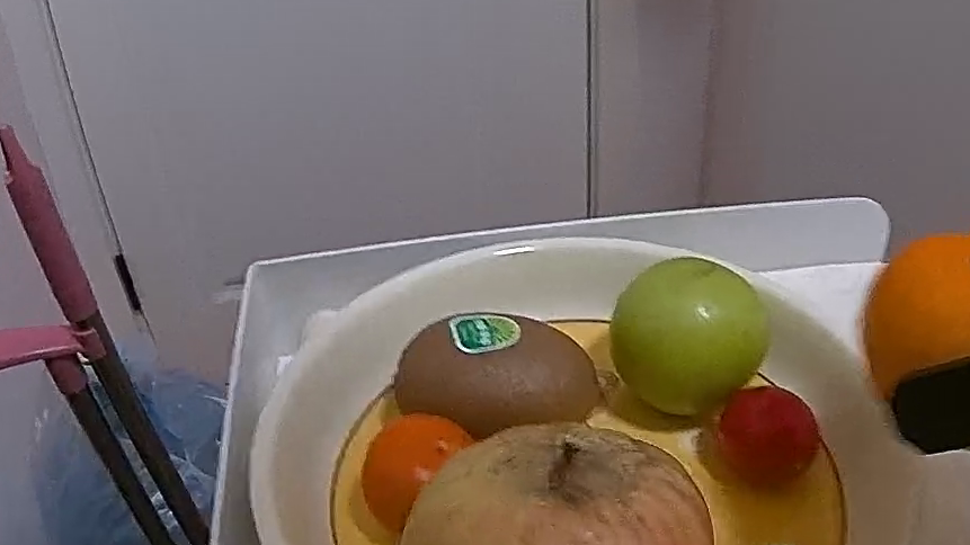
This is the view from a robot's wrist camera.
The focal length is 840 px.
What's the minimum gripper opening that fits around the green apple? 5.2cm
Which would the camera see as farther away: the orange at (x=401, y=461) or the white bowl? The white bowl
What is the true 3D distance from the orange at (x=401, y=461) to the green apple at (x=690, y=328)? 9.7cm
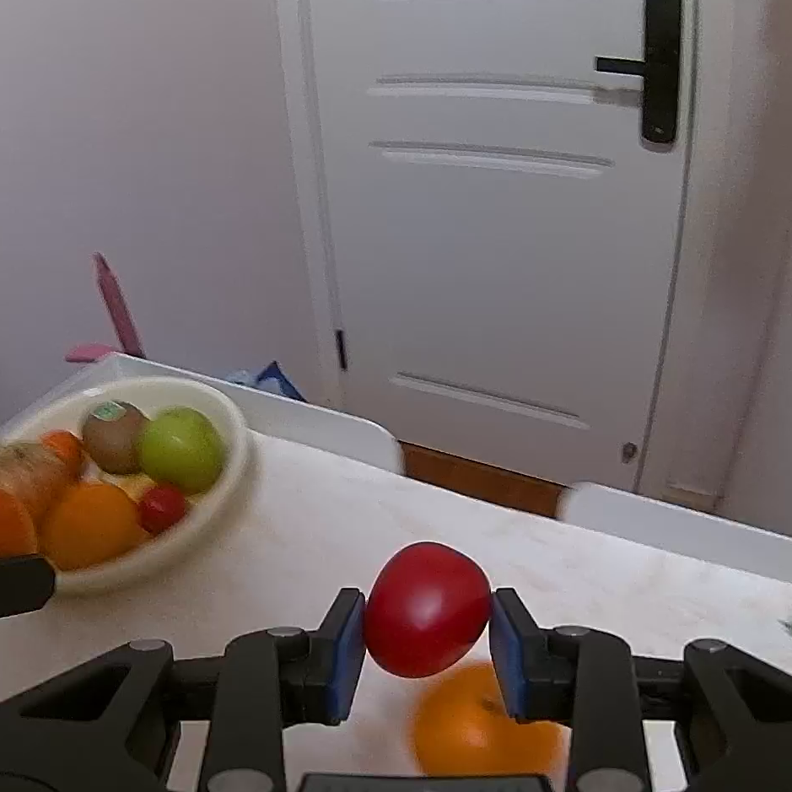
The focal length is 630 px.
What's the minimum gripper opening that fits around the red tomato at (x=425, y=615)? 2.5cm
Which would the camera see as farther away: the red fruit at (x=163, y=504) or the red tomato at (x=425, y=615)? The red fruit
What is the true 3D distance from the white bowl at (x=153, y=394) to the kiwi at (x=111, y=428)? 6.0cm
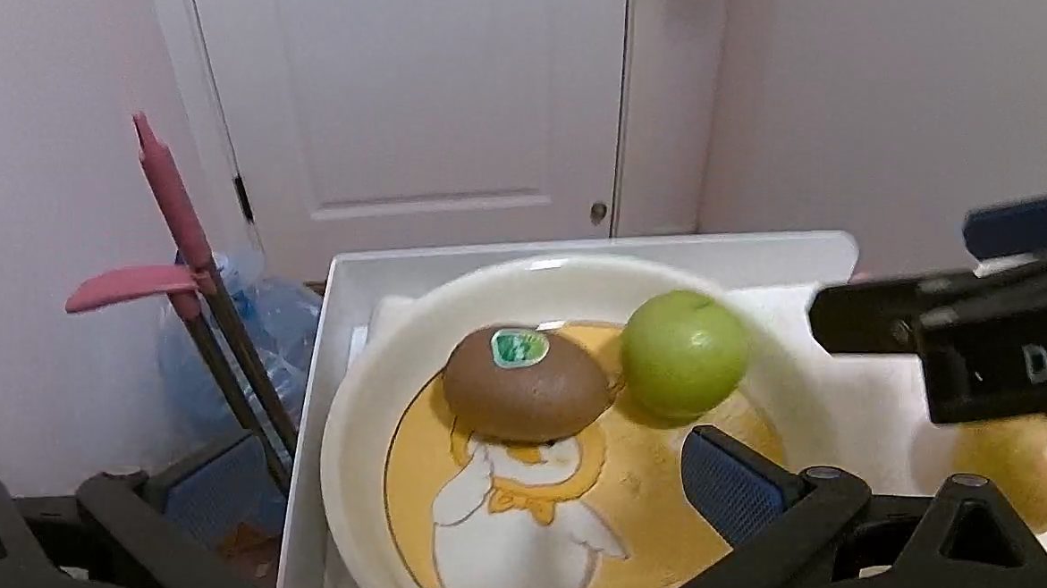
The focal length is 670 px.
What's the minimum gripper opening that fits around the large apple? 5.0cm
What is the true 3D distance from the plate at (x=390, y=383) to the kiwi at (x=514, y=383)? 5.4cm
